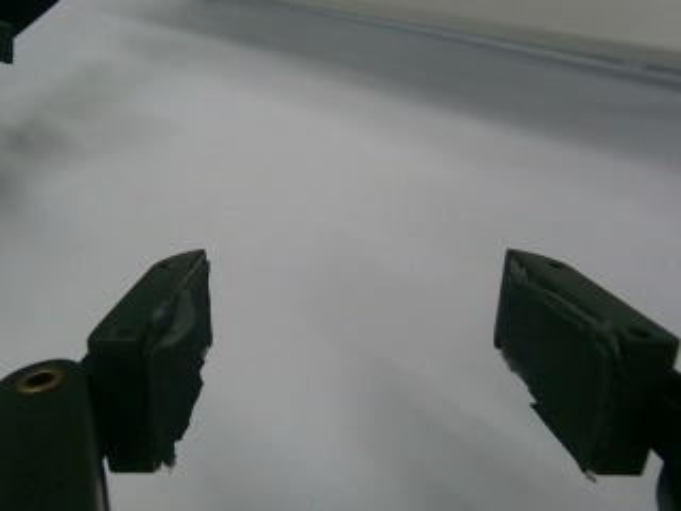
Operator: Compute the depth of point (156, 109) in camera coordinates. Round it.
Robot: That's 31cm.
Operator: Seen from the camera, which is farther off, point (524, 220) or point (79, 141)?
Robot: That's point (79, 141).
Operator: Where along the depth axis is point (299, 386), counting from the camera? Round it.
Robot: It's about 18cm away.
Operator: Which is closer: point (575, 211), point (111, 262)?
Robot: Point (575, 211) is in front.
Operator: how far away is point (224, 147) from the camera in this shot
Round it.
Robot: 27cm, roughly.
Operator: Could you tell me how far apart point (156, 109) and point (111, 262) really are? Round it.
Robot: roughly 12cm
